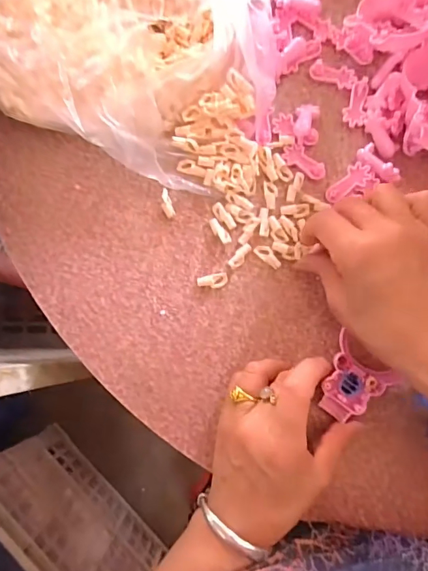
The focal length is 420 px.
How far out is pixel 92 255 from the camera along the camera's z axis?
353 mm

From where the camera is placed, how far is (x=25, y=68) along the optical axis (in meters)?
0.33

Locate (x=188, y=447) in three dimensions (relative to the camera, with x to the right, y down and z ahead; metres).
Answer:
(-0.020, 0.129, 0.335)

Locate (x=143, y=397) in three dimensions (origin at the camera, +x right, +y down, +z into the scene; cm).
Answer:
(-5.7, 9.0, 34.1)

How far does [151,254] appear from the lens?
0.35m

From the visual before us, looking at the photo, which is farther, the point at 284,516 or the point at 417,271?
the point at 284,516

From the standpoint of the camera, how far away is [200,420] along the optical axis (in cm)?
33.8

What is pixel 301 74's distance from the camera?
1.215 ft

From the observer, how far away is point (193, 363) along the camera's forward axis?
0.34m

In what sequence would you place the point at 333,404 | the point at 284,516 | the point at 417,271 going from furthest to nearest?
1. the point at 333,404
2. the point at 284,516
3. the point at 417,271

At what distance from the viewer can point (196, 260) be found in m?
0.35

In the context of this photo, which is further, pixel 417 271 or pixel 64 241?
pixel 64 241

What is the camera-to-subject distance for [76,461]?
40.69 inches

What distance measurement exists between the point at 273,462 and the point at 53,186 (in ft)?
0.92

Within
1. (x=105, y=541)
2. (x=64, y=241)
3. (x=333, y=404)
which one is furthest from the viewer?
(x=105, y=541)

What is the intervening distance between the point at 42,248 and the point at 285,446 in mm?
247

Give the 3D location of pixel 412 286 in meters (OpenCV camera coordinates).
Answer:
(0.120, 0.000, 0.255)

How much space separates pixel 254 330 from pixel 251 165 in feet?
0.45

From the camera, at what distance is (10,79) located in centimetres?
32.7

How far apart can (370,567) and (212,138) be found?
325 mm

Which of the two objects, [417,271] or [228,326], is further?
[228,326]

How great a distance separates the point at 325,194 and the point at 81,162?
8.33 inches

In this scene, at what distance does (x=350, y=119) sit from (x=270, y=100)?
0.252 feet
